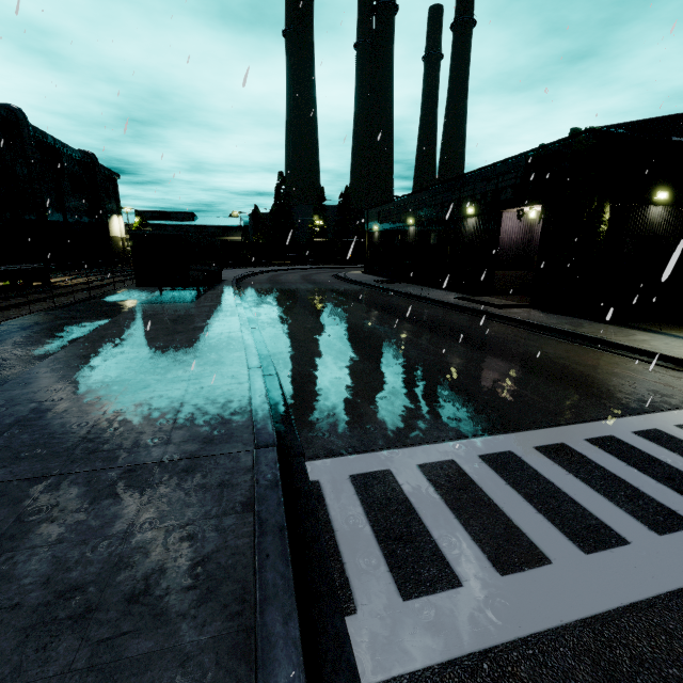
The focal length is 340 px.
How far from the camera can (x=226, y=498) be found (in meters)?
4.02

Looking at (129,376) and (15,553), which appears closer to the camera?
(15,553)

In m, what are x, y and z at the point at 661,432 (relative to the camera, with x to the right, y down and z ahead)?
(5.75, 1.64, 6.14)

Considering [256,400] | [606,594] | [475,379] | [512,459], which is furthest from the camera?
[475,379]

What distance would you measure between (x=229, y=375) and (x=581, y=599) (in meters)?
6.99

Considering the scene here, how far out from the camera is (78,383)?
7367 millimetres

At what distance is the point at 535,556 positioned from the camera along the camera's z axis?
3.61 metres

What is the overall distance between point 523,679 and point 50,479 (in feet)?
17.7

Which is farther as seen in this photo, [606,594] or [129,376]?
[129,376]

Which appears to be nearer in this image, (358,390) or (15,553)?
(15,553)

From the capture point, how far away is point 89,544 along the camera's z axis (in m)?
3.38

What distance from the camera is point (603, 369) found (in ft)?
30.9

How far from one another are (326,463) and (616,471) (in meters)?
4.29

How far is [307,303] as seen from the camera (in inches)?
811

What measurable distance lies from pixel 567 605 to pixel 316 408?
4722 millimetres

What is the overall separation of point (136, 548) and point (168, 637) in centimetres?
106

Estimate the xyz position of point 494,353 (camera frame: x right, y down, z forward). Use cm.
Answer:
(484, 39, 1080)

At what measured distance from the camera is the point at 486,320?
52.5 feet

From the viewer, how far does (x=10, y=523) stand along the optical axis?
11.9ft

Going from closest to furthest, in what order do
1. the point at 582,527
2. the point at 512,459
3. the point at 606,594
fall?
1. the point at 606,594
2. the point at 582,527
3. the point at 512,459

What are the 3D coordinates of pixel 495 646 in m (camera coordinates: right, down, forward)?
(1.26, 2.48, 2.78)

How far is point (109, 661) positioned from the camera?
2.43 metres

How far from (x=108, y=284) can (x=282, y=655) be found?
3075 cm
